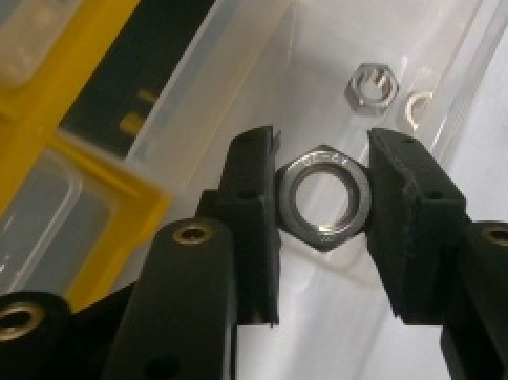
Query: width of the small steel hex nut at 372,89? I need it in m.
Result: The small steel hex nut at 372,89: about 0.021 m.
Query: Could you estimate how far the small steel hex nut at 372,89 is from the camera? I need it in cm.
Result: It's 21.2 cm away.
